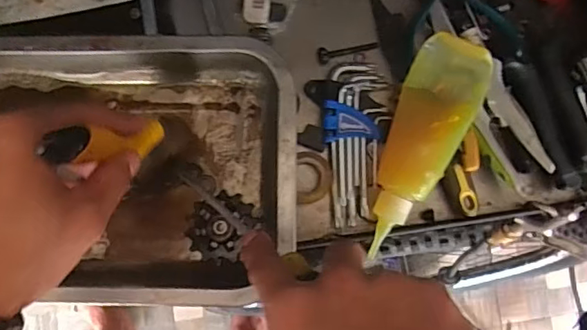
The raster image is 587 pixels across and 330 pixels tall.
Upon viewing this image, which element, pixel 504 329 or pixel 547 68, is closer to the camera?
pixel 547 68

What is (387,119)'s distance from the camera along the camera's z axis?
422 mm

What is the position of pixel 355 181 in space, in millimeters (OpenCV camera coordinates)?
(50, 13, 425)

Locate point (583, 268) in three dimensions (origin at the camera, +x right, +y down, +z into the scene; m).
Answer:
(0.762, 0.272, 1.388)

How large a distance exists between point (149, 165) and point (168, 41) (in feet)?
0.313

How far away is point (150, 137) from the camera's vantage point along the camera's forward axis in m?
0.352

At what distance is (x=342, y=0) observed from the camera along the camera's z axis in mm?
443

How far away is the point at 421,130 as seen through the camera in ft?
1.345

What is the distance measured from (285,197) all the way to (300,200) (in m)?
0.057

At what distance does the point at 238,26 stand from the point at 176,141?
107 mm

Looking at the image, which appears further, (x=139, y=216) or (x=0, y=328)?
(x=139, y=216)

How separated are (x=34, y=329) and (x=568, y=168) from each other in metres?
1.229

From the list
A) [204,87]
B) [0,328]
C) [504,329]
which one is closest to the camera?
[0,328]

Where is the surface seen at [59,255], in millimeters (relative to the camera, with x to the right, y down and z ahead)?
(-116, 44, 260)

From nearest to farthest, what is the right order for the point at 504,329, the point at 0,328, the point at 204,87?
the point at 0,328, the point at 204,87, the point at 504,329

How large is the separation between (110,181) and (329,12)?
0.239 m

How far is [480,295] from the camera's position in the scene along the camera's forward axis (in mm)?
1340

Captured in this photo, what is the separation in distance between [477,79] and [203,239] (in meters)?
0.243

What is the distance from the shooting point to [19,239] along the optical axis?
0.242m

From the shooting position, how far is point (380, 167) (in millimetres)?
419

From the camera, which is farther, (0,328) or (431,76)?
(431,76)

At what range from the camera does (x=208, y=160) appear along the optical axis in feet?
1.347

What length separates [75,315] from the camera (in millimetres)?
1265
